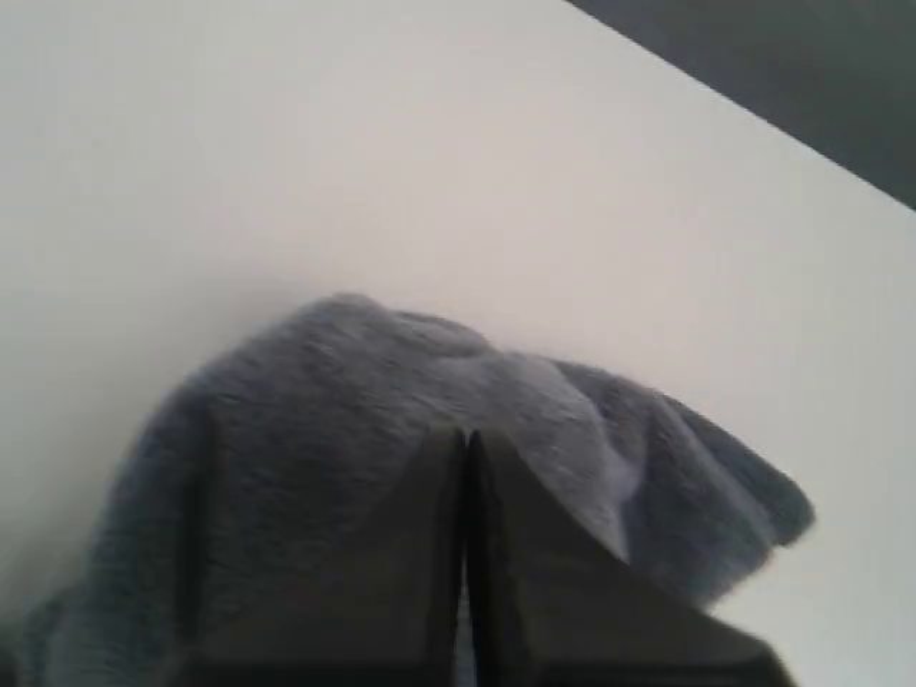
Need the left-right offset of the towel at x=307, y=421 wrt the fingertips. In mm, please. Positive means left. 39
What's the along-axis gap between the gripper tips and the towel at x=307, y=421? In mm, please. 60
